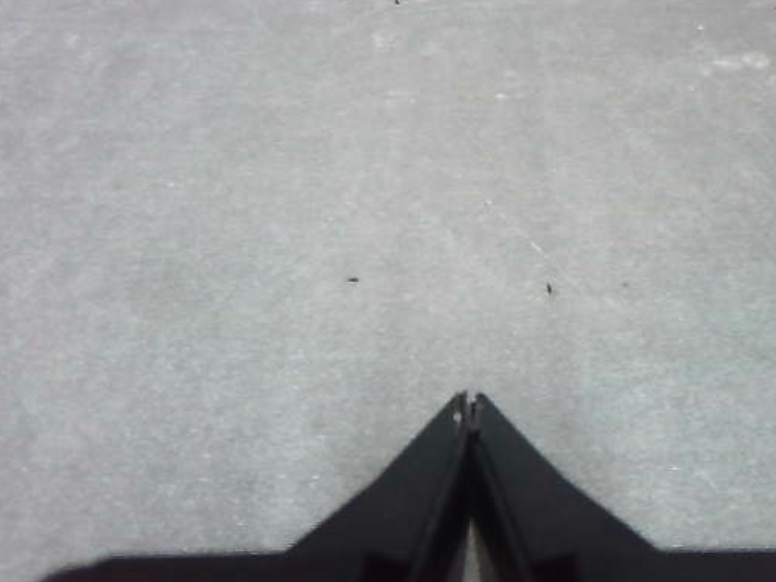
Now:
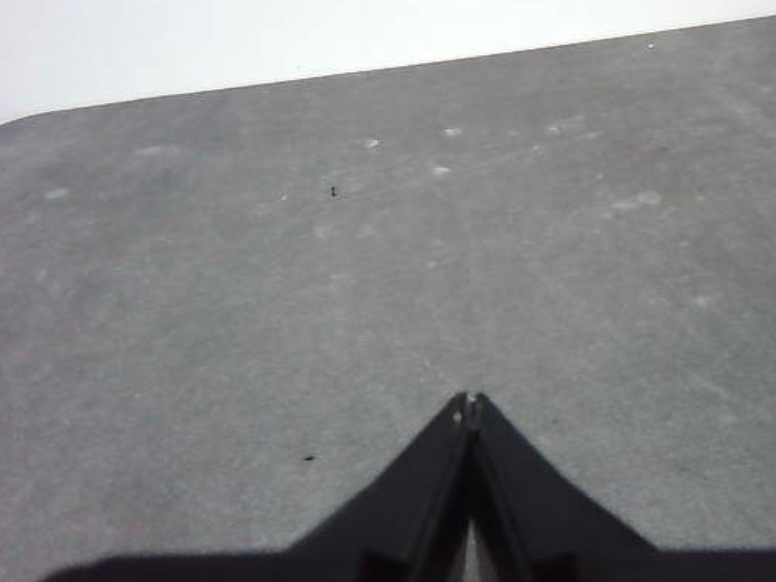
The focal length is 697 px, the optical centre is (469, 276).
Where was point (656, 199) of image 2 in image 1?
[763, 62]
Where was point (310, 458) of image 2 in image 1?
[354, 279]
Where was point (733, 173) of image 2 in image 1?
out of view
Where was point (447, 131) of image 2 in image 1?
out of view
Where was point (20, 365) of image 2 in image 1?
[45, 133]
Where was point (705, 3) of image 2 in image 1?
out of view
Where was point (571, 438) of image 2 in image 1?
[642, 304]
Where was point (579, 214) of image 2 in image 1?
[673, 66]
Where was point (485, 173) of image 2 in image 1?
[570, 4]
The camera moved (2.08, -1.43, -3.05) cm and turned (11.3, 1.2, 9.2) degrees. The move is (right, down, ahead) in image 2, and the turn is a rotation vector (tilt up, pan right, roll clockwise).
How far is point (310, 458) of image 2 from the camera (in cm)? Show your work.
In image 1: (354, 279)
Lens distortion: small
Corrected for the turn = (354, 279) rotated by (-11.3, -1.2, -9.2) degrees = (349, 438)
Disparity in x = 349 - 310 = 39 px
Pixels from centre = 349 - 469 = -120 px
Depth = (focal length * move right - pixels from centre * move ahead) / disparity = (697 * 2.08 - (-120) * (-3.05)) / 39 = (1449.76 - 366) / 39 = 1083.76 / 39 = 27.8 cm
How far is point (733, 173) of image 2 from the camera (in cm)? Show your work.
In image 1: out of view, so can't triangulate
Depth by eye: about 45.0 cm
